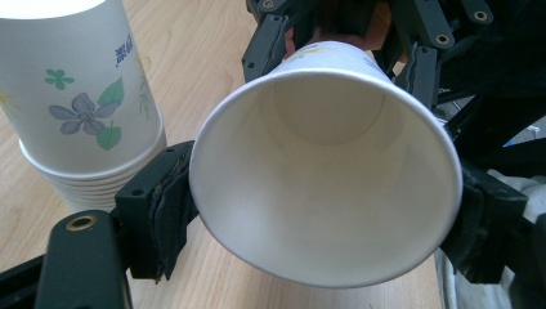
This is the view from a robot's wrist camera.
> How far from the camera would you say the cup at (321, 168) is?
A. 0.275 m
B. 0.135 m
B
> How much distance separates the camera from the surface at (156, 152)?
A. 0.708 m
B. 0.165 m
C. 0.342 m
B
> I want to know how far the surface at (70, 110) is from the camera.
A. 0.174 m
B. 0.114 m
B
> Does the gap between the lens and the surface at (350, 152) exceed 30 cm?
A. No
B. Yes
A
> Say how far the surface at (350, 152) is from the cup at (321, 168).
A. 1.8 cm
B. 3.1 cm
A
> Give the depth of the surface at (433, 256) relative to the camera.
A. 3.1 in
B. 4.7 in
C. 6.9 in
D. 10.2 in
D
